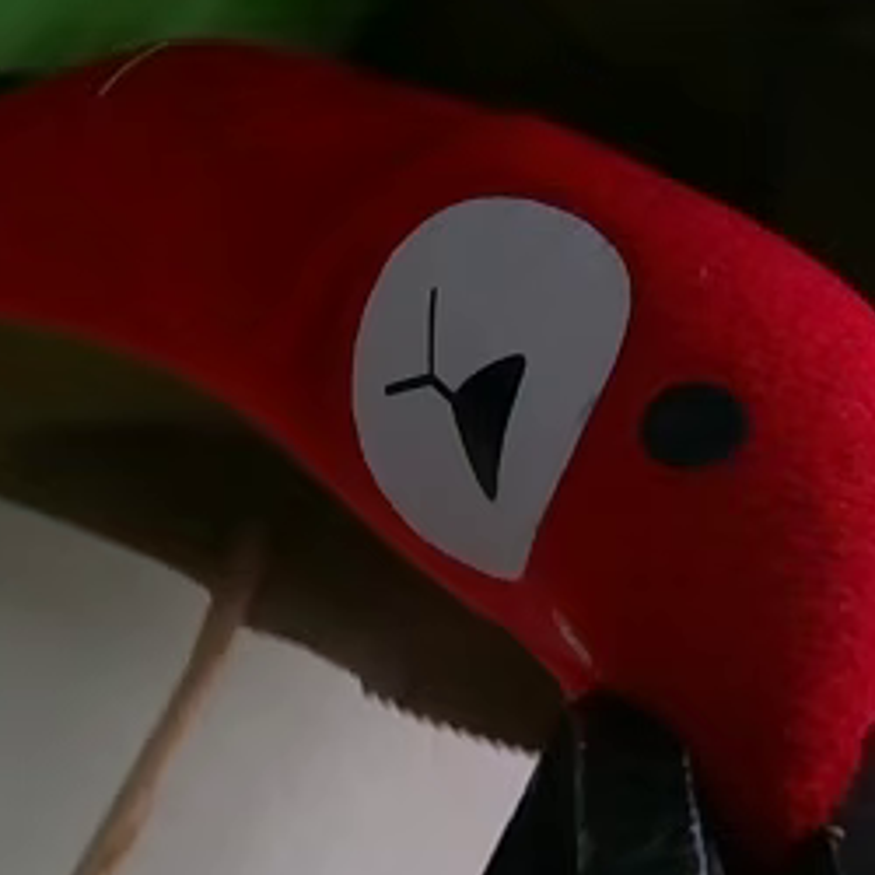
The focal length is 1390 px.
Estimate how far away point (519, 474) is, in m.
0.095
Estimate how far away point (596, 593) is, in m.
0.088
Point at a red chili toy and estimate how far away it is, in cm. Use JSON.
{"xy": [551, 400], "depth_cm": 9.4}
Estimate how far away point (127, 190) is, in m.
0.123
